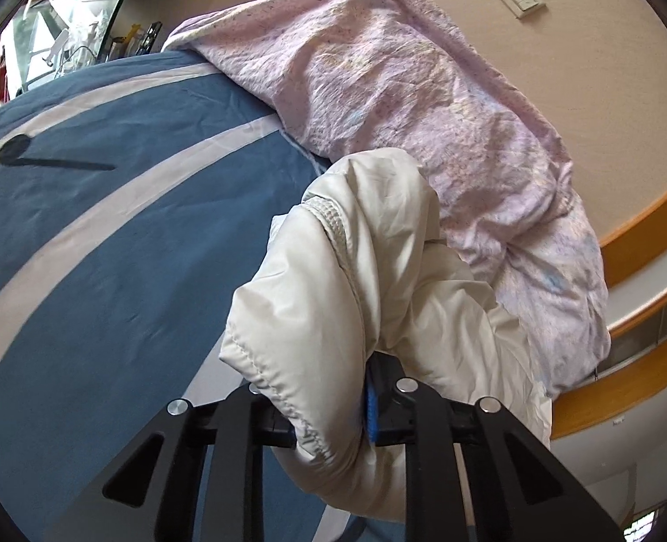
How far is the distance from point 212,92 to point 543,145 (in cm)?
49.3

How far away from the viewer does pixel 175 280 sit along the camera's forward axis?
15.7 cm

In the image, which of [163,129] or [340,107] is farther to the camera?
[340,107]

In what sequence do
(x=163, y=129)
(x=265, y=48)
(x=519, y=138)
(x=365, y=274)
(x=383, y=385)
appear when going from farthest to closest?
(x=519, y=138)
(x=265, y=48)
(x=163, y=129)
(x=365, y=274)
(x=383, y=385)

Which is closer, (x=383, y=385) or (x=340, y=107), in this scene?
(x=383, y=385)

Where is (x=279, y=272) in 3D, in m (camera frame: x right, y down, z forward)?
(-0.020, 0.001, 0.097)

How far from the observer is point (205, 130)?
22.7 centimetres

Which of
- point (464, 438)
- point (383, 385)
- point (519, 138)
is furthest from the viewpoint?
point (519, 138)

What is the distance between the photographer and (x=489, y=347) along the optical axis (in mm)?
164

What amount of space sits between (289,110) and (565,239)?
19.64 inches

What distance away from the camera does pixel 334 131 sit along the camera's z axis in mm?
295

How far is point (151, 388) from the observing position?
118mm

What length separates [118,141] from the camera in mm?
153

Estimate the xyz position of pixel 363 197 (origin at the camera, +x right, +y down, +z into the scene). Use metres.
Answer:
(0.015, -0.037, 0.135)

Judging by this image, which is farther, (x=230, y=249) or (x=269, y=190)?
(x=269, y=190)

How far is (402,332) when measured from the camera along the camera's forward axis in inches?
5.68

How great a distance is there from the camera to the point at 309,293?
0.09 metres

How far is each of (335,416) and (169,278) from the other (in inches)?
5.43

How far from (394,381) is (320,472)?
0.04 meters

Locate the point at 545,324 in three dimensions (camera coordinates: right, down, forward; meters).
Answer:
(0.425, 0.111, 0.419)

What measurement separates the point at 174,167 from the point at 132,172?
0.129 ft

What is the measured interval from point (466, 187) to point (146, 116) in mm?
374

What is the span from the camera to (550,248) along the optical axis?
1.227ft
